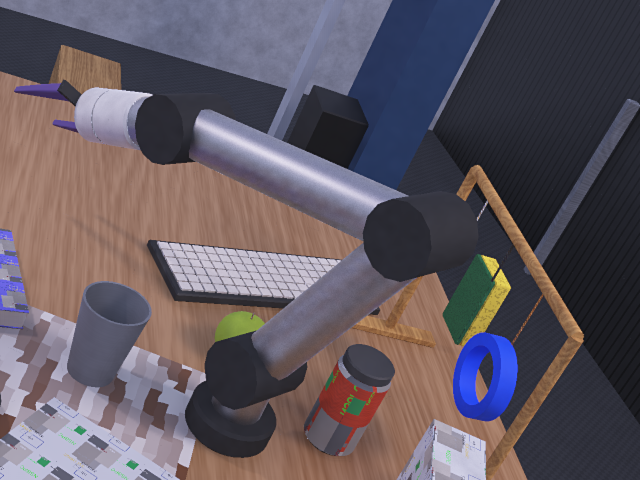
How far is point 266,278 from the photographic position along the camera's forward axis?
5.323ft

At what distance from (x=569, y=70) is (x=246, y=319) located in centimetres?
331.4

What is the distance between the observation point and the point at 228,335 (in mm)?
1402

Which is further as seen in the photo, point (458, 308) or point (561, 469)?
point (561, 469)

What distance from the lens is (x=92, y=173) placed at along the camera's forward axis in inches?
67.13

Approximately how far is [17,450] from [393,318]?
26.54 inches

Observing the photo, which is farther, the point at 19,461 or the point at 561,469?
the point at 561,469

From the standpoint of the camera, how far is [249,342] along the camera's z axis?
48.68 inches

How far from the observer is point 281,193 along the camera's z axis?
1.180 m

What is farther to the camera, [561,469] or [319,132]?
[561,469]

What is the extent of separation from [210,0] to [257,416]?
358.2 cm

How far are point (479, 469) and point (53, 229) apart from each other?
74.1 centimetres

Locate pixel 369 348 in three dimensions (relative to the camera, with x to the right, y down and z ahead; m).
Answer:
(0.062, 0.136, 1.347)

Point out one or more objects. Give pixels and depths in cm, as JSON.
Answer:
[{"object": "keyboard", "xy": [236, 274], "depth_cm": 159.6}, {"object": "jar", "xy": [349, 400], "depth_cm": 131.3}]

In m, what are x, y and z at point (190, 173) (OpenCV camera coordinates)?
(-0.222, -0.114, 1.844)

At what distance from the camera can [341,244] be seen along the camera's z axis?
1856 millimetres

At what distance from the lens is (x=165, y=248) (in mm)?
1575

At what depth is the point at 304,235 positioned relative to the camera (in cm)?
182.7
